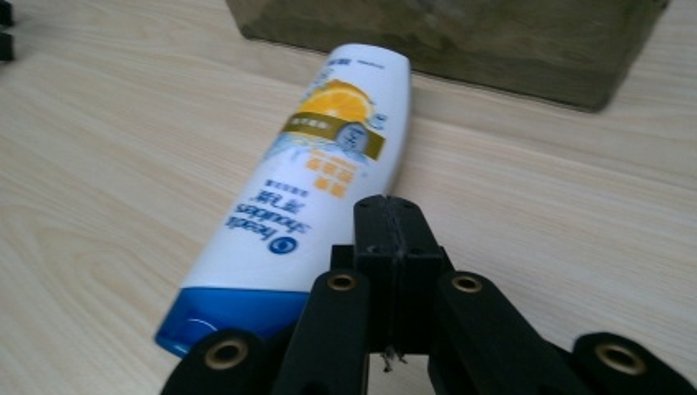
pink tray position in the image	Not visible.
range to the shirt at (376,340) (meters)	No shirt in this image.
bottle position in the image	(313,190)
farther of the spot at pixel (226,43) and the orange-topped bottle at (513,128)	No orange-topped bottle visible.
